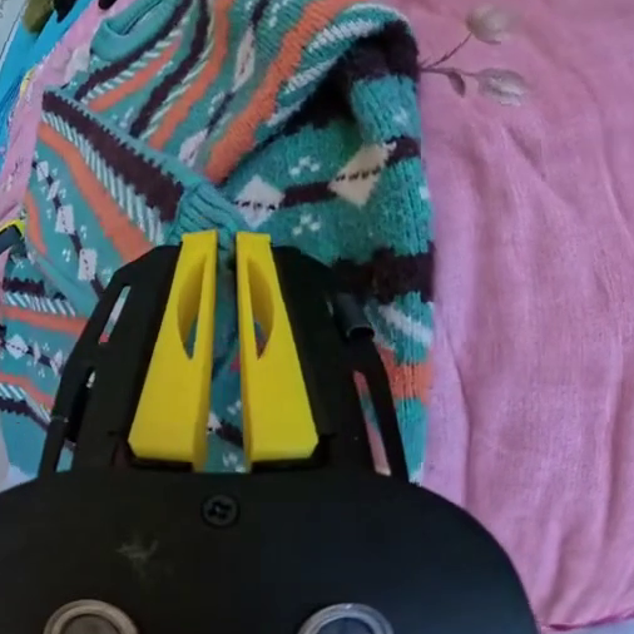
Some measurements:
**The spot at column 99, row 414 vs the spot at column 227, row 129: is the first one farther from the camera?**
no

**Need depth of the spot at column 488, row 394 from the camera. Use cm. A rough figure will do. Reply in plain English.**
Seen from the camera, the spot at column 488, row 394 lies at a depth of 14cm.

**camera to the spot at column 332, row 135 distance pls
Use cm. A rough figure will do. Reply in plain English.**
The z-distance from the camera to the spot at column 332, row 135 is 15cm.

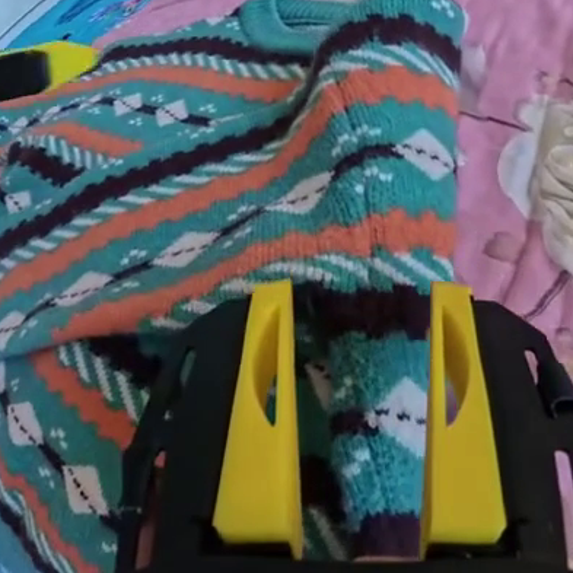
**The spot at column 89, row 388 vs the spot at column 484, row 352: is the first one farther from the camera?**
yes

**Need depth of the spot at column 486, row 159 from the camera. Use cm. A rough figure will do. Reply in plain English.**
Seen from the camera, the spot at column 486, row 159 lies at a depth of 24cm.

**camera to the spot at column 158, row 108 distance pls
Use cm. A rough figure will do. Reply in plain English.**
The z-distance from the camera to the spot at column 158, row 108 is 34cm.

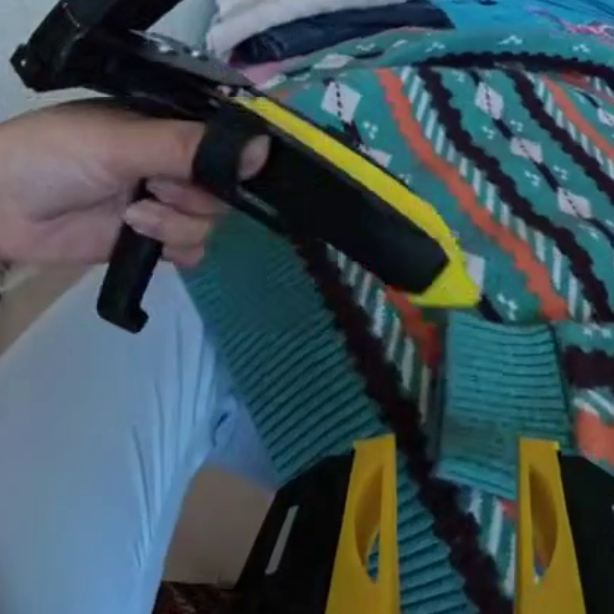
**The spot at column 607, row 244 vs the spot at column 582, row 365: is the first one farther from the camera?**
yes

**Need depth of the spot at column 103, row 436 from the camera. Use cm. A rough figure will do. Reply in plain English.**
Seen from the camera, the spot at column 103, row 436 lies at a depth of 25cm.

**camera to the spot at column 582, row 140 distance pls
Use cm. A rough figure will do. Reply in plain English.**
The z-distance from the camera to the spot at column 582, row 140 is 33cm.

